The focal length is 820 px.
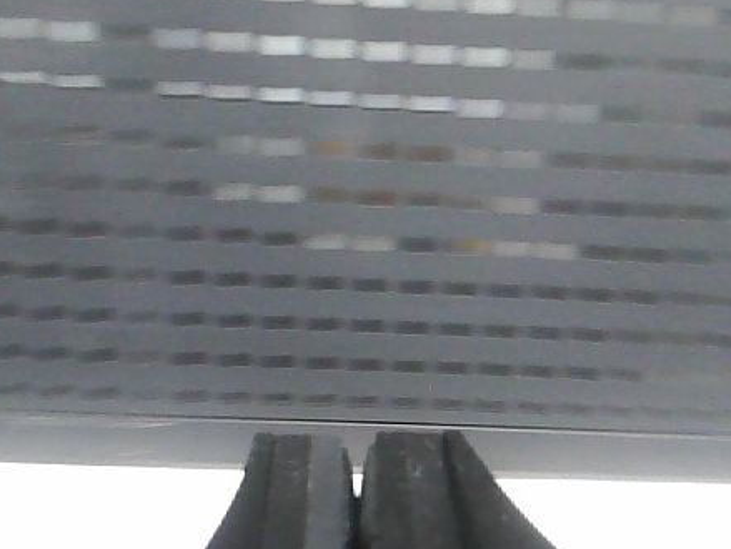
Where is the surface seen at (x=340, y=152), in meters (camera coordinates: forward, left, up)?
(0.280, 0.009, 0.042)

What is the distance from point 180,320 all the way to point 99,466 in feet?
0.230

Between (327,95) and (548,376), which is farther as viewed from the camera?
(548,376)

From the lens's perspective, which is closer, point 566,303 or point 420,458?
point 420,458

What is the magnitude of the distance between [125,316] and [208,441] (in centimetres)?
6.0

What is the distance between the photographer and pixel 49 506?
1.042 ft

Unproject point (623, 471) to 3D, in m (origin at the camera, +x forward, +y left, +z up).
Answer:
(0.332, -0.103, -0.079)

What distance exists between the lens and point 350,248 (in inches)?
11.58

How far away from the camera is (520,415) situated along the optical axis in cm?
32.4

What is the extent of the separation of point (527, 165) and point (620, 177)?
0.107 feet

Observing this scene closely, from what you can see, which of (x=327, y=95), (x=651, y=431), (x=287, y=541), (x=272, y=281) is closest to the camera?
(x=287, y=541)

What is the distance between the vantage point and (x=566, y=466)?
0.331 metres

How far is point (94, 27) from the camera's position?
26.2 cm

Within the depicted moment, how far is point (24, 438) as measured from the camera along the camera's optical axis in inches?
12.57

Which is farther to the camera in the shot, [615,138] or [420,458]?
[615,138]

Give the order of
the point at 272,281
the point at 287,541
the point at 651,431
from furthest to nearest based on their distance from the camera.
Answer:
1. the point at 651,431
2. the point at 272,281
3. the point at 287,541

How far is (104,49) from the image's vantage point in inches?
10.42

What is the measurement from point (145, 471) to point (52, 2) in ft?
0.572

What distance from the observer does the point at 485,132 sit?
28.0cm

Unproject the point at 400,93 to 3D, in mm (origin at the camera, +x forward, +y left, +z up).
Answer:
(274, -12, 60)

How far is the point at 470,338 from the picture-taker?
0.310 meters

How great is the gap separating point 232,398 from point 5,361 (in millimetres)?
84

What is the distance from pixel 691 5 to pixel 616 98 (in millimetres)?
36
